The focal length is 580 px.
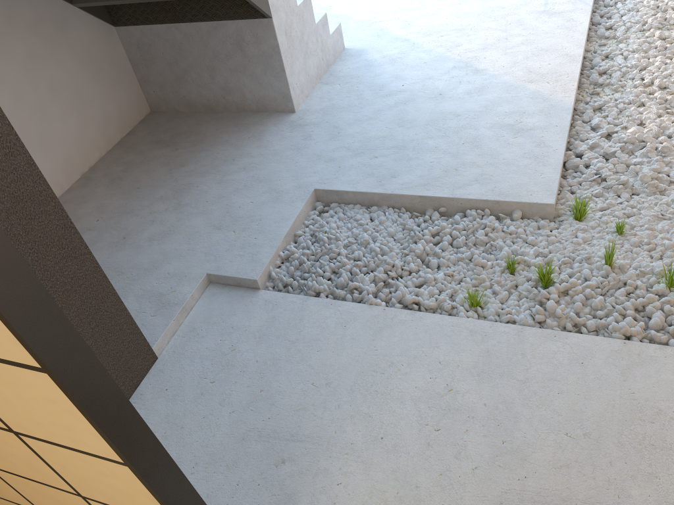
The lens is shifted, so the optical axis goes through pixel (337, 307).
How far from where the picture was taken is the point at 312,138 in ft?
11.2

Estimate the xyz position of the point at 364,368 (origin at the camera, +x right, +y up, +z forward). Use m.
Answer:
(0.11, -0.24, 2.24)

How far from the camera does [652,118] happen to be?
307 centimetres

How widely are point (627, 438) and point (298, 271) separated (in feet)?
5.05

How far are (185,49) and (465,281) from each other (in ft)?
7.94

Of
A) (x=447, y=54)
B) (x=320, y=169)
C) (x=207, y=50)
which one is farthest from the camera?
(x=447, y=54)

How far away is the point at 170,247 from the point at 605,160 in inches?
87.0

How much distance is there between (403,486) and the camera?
1873mm

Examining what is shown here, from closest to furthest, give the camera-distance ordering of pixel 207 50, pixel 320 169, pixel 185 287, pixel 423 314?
pixel 423 314
pixel 185 287
pixel 320 169
pixel 207 50

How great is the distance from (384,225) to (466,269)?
0.52 m

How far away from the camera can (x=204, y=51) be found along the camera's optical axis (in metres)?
3.61

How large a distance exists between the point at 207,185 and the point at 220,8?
3.42ft

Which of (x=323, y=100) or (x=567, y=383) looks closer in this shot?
(x=567, y=383)

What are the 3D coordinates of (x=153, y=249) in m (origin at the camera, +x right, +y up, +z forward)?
(-0.93, 0.29, 2.93)

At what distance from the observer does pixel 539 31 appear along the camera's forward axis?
3883mm

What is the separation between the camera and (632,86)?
11.1ft

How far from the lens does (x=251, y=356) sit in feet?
7.84

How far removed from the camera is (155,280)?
9.04 feet

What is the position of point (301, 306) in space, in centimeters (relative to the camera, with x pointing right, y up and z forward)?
(-16, 0, 254)

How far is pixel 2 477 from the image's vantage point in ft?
4.61

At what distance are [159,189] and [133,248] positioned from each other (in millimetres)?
526

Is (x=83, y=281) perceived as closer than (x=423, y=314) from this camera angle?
Yes
